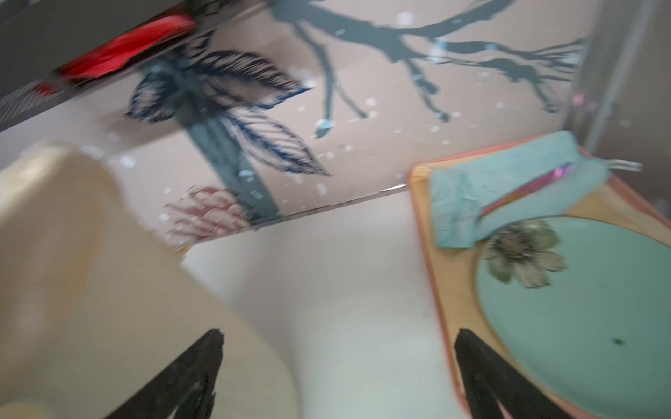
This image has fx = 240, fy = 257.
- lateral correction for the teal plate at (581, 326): right
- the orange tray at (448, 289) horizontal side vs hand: right
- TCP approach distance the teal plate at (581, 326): 9.8 centimeters
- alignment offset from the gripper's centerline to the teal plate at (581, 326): 24.0 centimeters to the right, 11.5 centimeters down
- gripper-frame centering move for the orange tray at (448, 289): 13.7 centimeters to the right, 13.0 centimeters down
